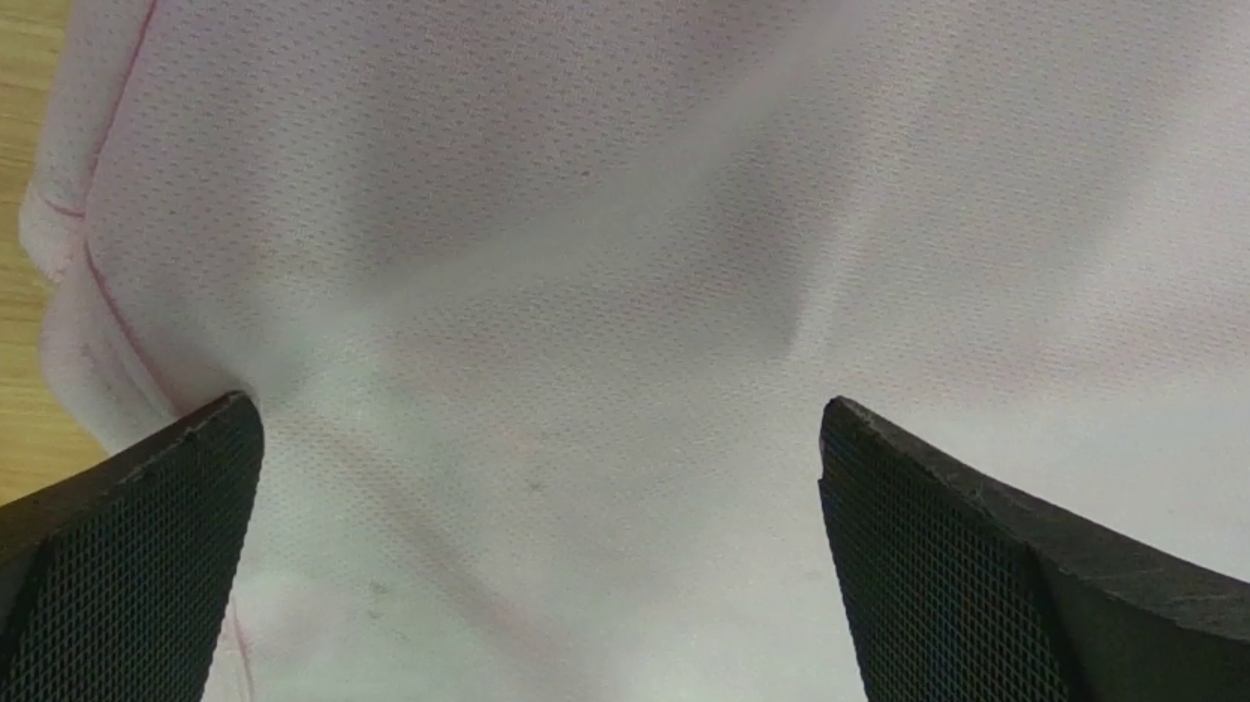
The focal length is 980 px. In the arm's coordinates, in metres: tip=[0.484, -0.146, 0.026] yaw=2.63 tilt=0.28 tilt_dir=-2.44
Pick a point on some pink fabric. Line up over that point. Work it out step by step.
Pink fabric: pixel (692, 83)
Where the gripper would land: (532, 361)
Error right in the picture: about 0.022 m
Error up in the picture: about 0.049 m
Picture right, in the arm's axes = (cos(yaw), sin(yaw)) = (cos(2.63), sin(2.63)) = (-0.872, 0.490)
Picture up, in the arm's axes = (-sin(yaw), cos(yaw)) = (-0.490, -0.872)
Move = error right * picture right + error up * picture up = 0.022 * (-0.872, 0.490) + 0.049 * (-0.490, -0.872) = (-0.043, -0.032) m
Target = tip + move = (0.484, -0.146) + (-0.043, -0.032) = (0.441, -0.178) m
Distance to move = sqrt((-0.043)^2 + (-0.032)^2) = 0.054 m
Lined up to begin with (within 0.02 m)? 0.054 >= 0.02, so no
